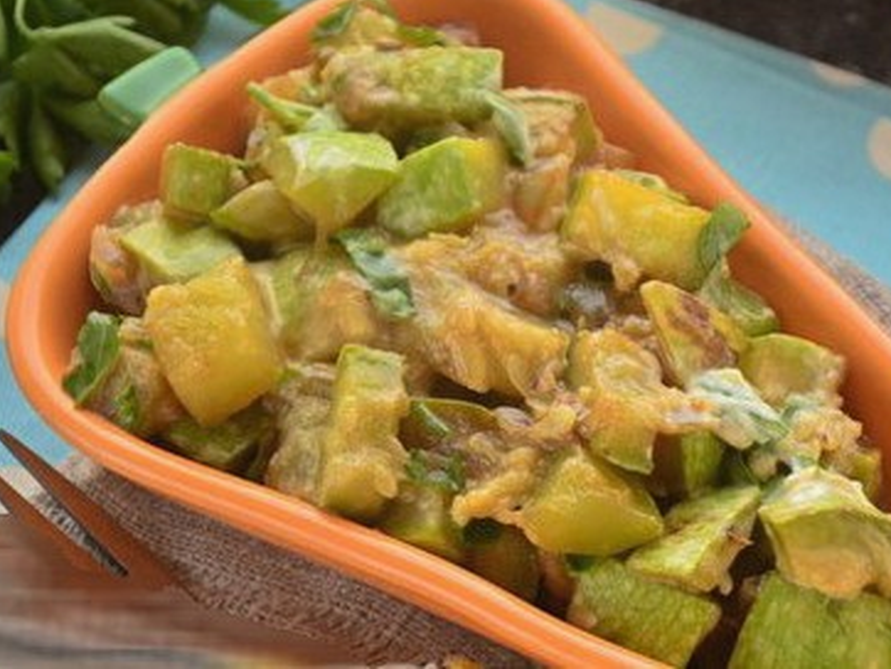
Does the green basil leaf @ (x=94, y=355) lie farther from the camera than the spot at pixel (x=872, y=79)? -> No.
I'm wondering how far the chopped green herb @ (x=380, y=271) is from the yellow squash piece @ (x=215, y=340). (in millimetres) Leave out the unit. -> 30
How far away from the viewer does the chopped green herb @ (x=380, y=271) sit? (in millimetres) Leave out the unit. -> 464
Please determine how far apart the spot at pixel (x=471, y=67) and the green basil leaf @ (x=94, y=355) are. (in millimetres) Leave out the unit. -> 84
